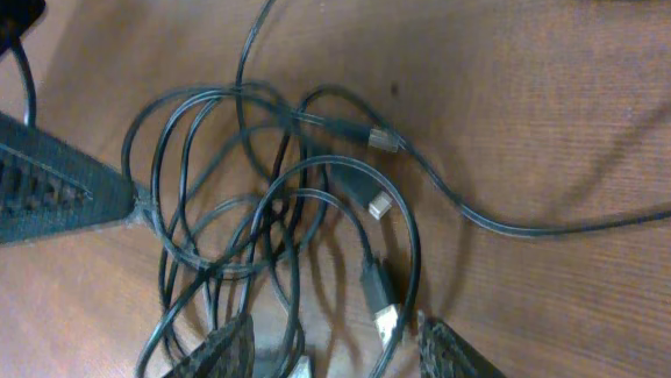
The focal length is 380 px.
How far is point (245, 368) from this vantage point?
0.086 metres

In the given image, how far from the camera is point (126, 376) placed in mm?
236

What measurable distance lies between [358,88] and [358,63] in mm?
16

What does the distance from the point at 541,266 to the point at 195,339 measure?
0.178 meters

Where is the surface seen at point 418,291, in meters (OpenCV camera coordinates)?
(0.031, 0.039, 0.141)

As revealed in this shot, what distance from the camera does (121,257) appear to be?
288 mm

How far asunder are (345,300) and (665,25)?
0.486 ft

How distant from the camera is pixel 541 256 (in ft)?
0.394

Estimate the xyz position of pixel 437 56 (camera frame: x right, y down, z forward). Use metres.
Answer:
(0.046, -0.060, 0.170)

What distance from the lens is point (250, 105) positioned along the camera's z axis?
24.6 centimetres

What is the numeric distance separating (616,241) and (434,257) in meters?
0.057

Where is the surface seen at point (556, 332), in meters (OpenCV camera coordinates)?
(0.067, 0.043, 0.111)

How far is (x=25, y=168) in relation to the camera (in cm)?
13.1

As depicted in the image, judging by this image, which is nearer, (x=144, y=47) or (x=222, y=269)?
(x=222, y=269)

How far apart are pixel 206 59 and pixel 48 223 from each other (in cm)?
20.6

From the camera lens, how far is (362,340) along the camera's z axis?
0.148m

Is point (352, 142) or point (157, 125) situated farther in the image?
point (157, 125)

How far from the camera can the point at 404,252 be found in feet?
0.491

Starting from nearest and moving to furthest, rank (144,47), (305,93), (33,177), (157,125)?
(33,177)
(305,93)
(157,125)
(144,47)

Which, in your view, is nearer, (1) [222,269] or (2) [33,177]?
(2) [33,177]

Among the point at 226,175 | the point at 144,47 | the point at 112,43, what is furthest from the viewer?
the point at 112,43

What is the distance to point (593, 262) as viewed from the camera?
0.365ft

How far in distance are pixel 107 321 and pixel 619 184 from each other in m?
0.313
